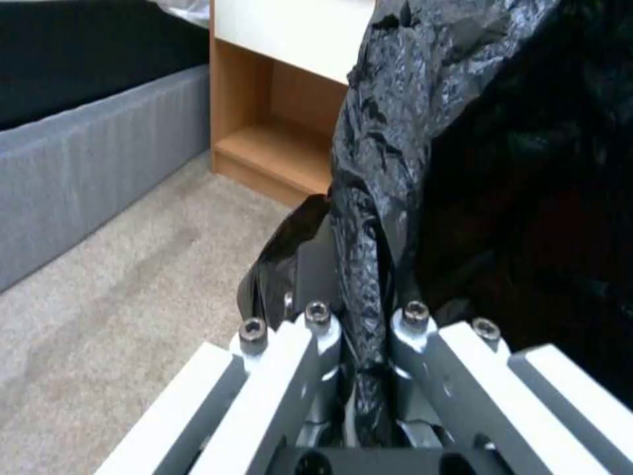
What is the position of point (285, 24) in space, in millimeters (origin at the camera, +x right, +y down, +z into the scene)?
(-64, -333, 674)

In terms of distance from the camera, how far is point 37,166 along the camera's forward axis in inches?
21.69

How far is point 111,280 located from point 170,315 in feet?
0.443

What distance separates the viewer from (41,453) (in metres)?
0.402

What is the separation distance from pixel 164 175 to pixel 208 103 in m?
0.220

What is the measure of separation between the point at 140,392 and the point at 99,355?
0.295 ft

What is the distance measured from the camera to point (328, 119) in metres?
1.050

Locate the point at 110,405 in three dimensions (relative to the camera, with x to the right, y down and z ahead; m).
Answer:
(-0.290, 0.179, 0.454)

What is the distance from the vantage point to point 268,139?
3.148ft

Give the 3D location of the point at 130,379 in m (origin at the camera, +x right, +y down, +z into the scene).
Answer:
(-0.279, 0.161, 0.485)

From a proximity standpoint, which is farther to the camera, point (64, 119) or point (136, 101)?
point (136, 101)

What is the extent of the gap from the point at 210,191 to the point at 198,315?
33.7cm

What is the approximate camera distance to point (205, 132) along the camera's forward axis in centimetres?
96.4

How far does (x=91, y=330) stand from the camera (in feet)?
1.728

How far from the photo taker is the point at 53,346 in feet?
1.633

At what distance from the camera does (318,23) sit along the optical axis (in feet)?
2.121

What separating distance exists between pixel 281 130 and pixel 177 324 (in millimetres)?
599

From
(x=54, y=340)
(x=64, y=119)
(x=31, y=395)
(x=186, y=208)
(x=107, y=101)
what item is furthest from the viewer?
(x=186, y=208)

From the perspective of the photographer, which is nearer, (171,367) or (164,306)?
(171,367)

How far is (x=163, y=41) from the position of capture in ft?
2.514

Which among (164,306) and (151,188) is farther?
(151,188)

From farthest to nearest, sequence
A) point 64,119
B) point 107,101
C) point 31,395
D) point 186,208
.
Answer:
1. point 186,208
2. point 107,101
3. point 64,119
4. point 31,395

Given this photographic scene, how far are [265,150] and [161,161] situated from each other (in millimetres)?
270
